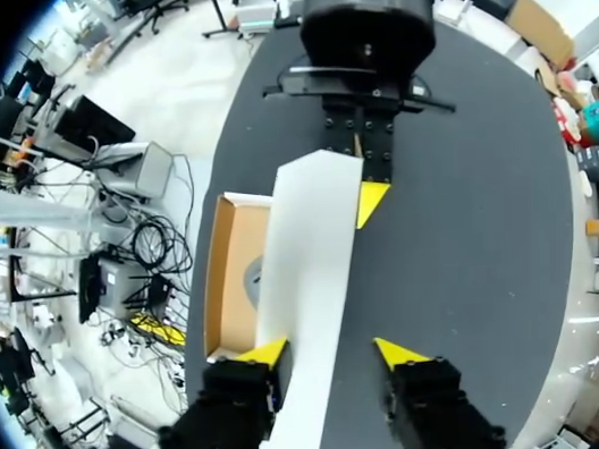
- The surface at 166,340 or the surface at 338,276, which one's closer?
[A] the surface at 166,340
[B] the surface at 338,276
- B
- Where along the depth axis is the surface at 513,167, counting from the camera?
[A] 27.6 cm
[B] 51.8 cm
- A
- Camera-to-surface at 438,146 range?
[A] 15.3 cm
[B] 28.9 cm
[C] 8.1 cm
- B
- Given 70 cm, is the surface at 175,244 nearer the camera than that?
[A] No
[B] Yes
- A
- The surface at 234,411 — depth?
[A] 3.2 cm
[B] 5.5 cm
[C] 1.8 cm
[D] 9.5 cm
- B
